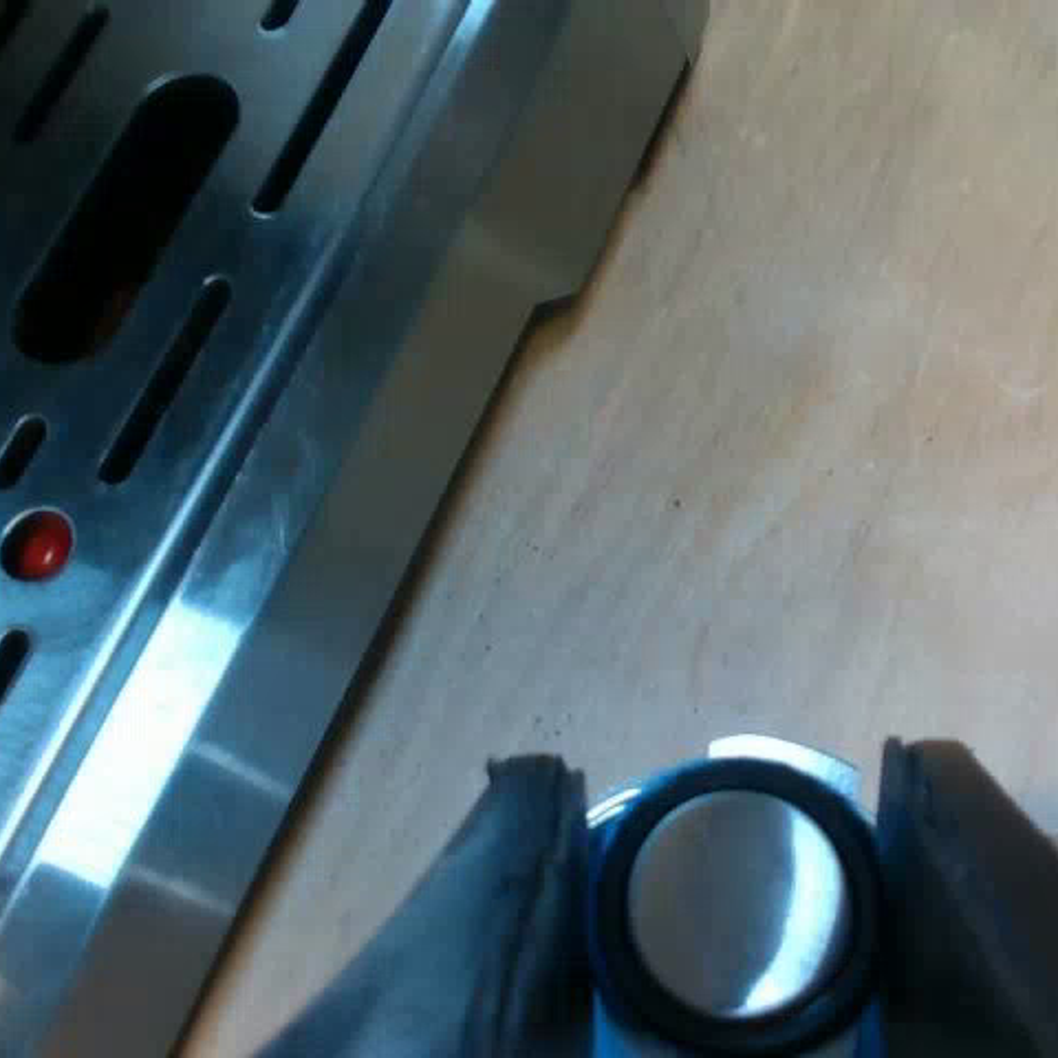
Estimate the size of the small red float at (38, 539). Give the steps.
Physical size ≈ 1.0 cm
Edges: (38, 512), (38, 580)
Size in pixels = 580 − 512 = 68 px
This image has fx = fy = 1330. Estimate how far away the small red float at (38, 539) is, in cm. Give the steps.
Distance from the camera = focal length × physical size / size in pixels = 1330 × 1.0 / 68 = 19.6 cm
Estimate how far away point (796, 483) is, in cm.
24.3
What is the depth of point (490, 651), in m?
0.238
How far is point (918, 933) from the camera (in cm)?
10.2
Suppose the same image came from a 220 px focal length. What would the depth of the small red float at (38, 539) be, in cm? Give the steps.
Distance from the camera = focal length × physical size / size in pixels = 220 × 1.0 / 68 = 3.2 cm
